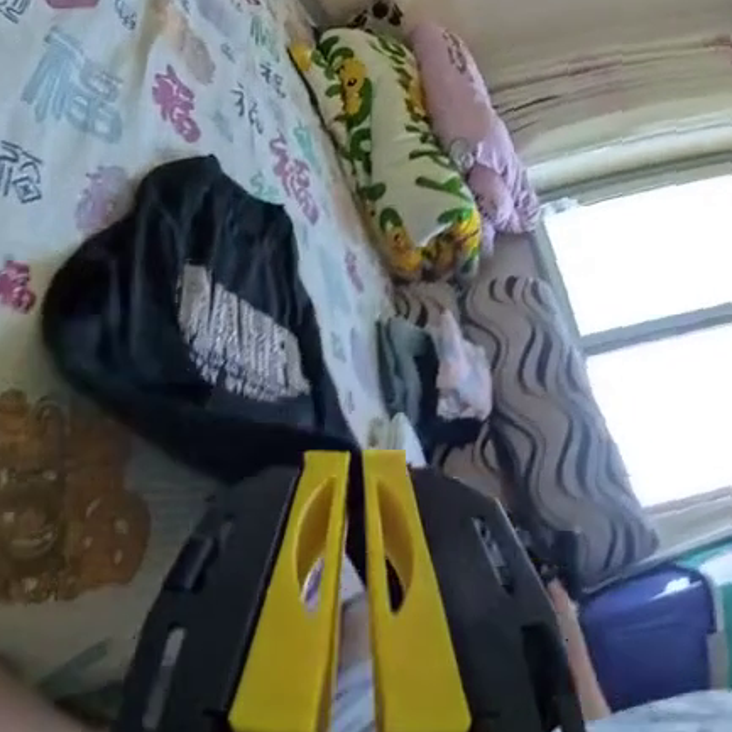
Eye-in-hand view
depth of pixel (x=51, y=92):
0.44 m
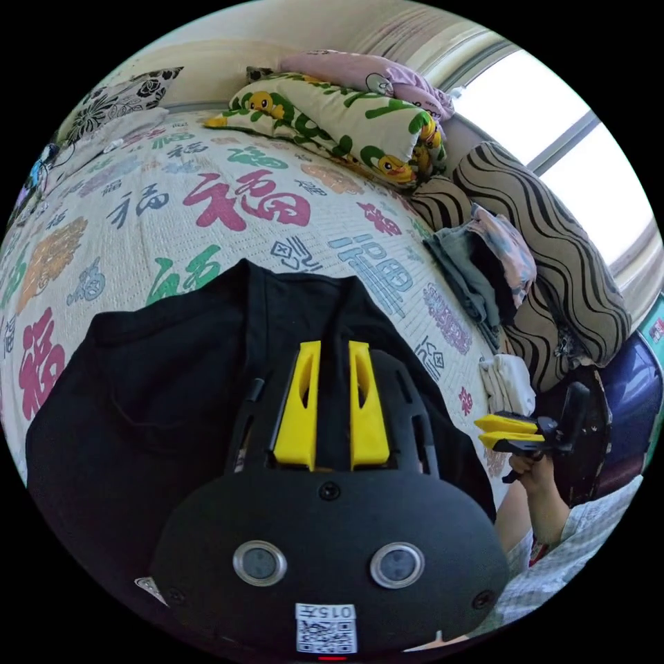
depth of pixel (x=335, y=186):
0.44 m
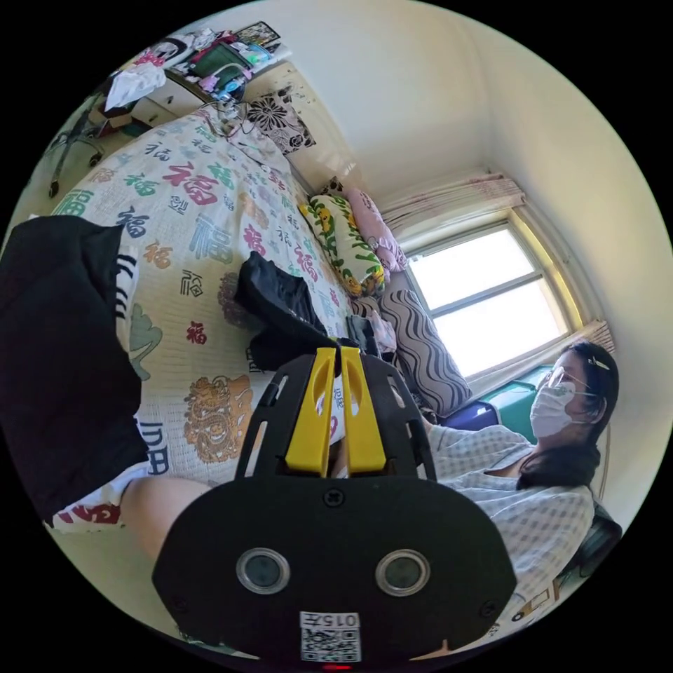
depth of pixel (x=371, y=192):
2.20 m
